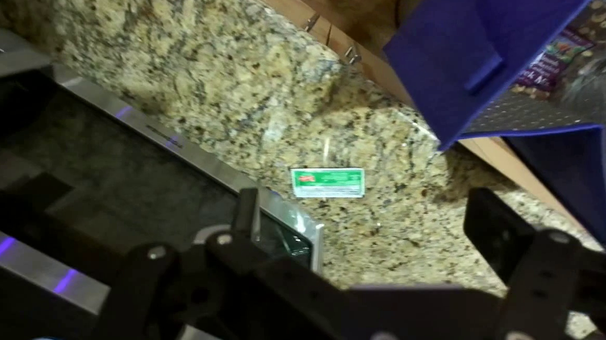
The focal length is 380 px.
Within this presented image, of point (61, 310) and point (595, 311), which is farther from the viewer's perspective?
point (61, 310)

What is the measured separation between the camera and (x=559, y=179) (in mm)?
406

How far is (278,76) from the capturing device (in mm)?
458

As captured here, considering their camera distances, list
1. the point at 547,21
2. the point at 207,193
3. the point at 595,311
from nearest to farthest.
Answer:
the point at 595,311 → the point at 547,21 → the point at 207,193

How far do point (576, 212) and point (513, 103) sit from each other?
0.456 ft

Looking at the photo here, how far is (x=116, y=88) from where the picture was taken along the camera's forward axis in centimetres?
48.2

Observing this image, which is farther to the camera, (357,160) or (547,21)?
(357,160)

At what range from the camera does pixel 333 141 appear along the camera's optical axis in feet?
1.585

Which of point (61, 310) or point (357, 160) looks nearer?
point (61, 310)

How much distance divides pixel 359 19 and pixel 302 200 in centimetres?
88.8

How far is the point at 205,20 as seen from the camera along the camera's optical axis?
0.437m

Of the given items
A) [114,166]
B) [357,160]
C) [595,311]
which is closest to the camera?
[595,311]

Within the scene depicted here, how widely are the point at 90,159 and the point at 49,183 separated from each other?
53mm

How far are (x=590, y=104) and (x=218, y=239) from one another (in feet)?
2.011

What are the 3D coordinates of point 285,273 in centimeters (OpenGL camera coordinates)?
(-0.4, -2.5, -9.3)

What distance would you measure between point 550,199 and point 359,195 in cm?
23.4

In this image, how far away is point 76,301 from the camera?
24.8cm

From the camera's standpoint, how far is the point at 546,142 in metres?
0.398

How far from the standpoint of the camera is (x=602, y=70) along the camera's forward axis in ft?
1.815

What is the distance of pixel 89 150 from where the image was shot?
370 millimetres

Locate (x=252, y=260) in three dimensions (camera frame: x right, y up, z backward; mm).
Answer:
(-14, -25, -105)

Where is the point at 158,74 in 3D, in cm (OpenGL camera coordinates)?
(-17.9, 11.8, -46.9)

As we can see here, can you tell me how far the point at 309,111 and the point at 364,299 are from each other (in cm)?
39.2
